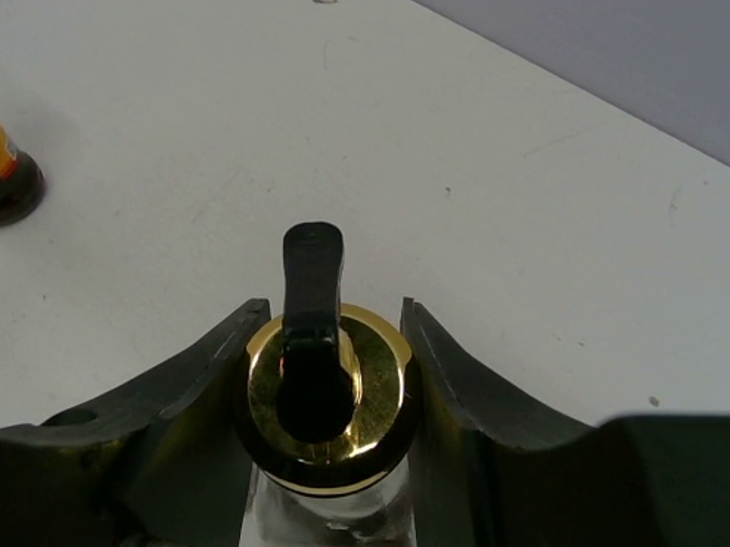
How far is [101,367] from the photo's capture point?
386mm

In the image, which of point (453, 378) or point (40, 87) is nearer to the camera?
point (453, 378)

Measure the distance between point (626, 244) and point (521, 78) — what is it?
18.4cm

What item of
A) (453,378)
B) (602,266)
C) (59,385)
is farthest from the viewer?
(602,266)

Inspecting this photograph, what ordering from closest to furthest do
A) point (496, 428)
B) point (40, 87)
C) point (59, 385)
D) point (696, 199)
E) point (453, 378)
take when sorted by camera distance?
point (496, 428)
point (453, 378)
point (59, 385)
point (696, 199)
point (40, 87)

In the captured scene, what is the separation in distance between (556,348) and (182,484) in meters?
0.352

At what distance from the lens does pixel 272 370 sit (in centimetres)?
11.0

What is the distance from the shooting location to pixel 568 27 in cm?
48.4

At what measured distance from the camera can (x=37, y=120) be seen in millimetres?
498

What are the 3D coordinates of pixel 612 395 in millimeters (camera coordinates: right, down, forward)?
(159, 79, 375)

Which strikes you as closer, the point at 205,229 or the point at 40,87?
the point at 205,229

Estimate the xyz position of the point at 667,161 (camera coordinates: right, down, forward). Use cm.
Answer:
(24.7, -9.2, 46.8)

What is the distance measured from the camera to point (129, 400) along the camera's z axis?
84 mm

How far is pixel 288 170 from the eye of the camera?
0.467m

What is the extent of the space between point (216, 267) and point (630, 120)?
366 mm

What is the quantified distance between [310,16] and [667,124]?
13.56 inches

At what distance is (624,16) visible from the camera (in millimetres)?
444

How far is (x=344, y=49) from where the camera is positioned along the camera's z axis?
0.538 meters

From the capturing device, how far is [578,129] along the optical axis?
19.14 inches

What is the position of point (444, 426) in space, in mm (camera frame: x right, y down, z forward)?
(10, 20, 75)

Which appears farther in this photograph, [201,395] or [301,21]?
[301,21]

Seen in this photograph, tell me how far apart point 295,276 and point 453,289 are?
0.319 meters
